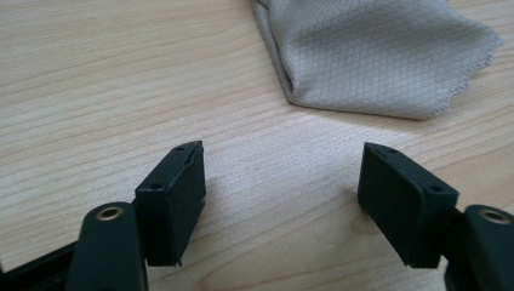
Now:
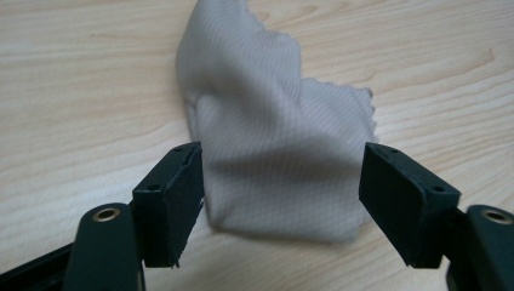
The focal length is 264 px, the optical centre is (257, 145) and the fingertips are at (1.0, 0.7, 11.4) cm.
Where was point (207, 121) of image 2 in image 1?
[282, 9]
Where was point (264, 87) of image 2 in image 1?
out of view
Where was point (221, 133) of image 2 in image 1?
[300, 10]
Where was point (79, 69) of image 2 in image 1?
out of view
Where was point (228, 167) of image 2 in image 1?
[309, 37]
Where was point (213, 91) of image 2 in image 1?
out of view
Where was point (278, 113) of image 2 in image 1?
out of view
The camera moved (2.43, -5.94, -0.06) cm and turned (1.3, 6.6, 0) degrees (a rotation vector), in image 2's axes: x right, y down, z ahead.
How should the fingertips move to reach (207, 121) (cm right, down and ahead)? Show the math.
Same point in image 1: (282, 9)
Lens distortion: small
Corrected for the turn = (282, 9) rotated by (-1.3, -6.6, 0) degrees = (251, 17)
Parallax in y = 17 - 121 = -104 px
Pixels from centre = 17 - 145 = -128 px
Depth = (focal length × move down - pixels from centre × move ahead) / parallax = (264 × (-5.94) - (-128) × (-0.06)) / (-104) = (-1568.16 - 7.68) / (-104) = -1575.84 / (-104) = 15.2 cm
Right of the camera = (x - centre x) × depth / focal length = (207 - 257) × 15.2 / 264 = -2.9 cm
Down from the camera = (y - centre y) × depth / focal length = (121 - 145) × 15.2 / 264 = -1.4 cm
From the fingertips = (right, down, depth) - fingertips = (-2.9, -1.4, 15.2) - (1.0, 0.7, 11.4) = (-3.9, -2.1, 3.8) cm
Would closing now pinch that exact spot? no
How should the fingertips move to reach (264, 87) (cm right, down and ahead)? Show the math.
Same point in image 1: out of view, so can't triangulate
Depth by eye ≈ 13.2 cm
Right of the camera = (x - centre x) × depth / focal length = (264 - 257) × 13.2 / 264 = 0.3 cm
Down from the camera = (y - centre y) × depth / focal length = (87 - 145) × 13.2 / 264 = -2.9 cm
From the fingertips = (right, down, depth) - fingertips = (0.3, -2.9, 13.2) - (1.0, 0.7, 11.4) = (-0.7, -3.6, 1.8) cm
Would closing now pinch that exact spot? no
